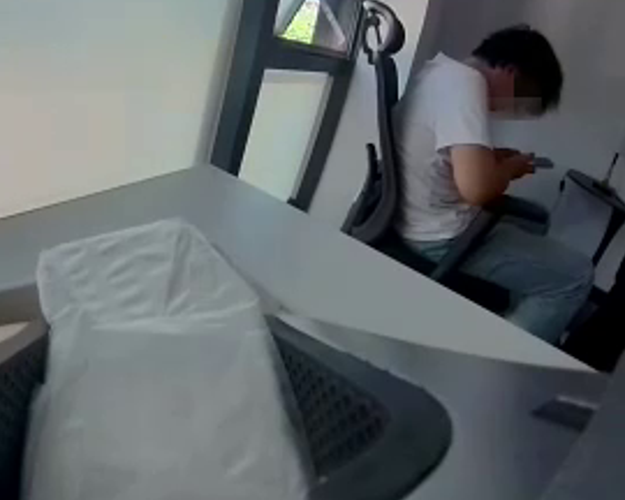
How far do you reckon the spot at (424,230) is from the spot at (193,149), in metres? 0.720 meters
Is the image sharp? No, the image is rather soft and blurry.
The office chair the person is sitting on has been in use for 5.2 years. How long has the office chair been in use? 5.2 years
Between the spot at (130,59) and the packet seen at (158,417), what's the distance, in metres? 0.706 meters
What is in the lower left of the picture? It is a whitish plastic bag or packet resting on a dark mesh-like surface.
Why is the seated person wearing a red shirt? The seated person's shirt is actually white, not red.
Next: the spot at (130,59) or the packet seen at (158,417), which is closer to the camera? The packet seen at (158,417)
